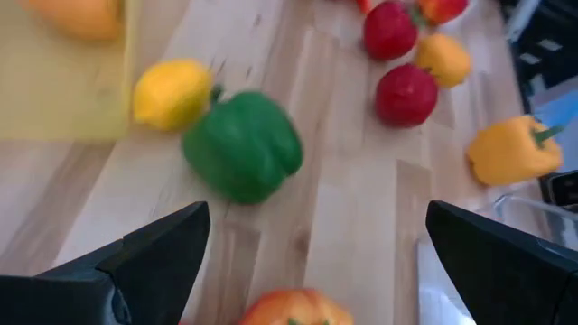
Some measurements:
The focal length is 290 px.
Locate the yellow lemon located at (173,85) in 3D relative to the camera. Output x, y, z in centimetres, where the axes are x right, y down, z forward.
(-8.9, -6.1, 22.0)

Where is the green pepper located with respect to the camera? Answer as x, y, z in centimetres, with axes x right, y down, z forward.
(-3.3, -1.5, 19.2)

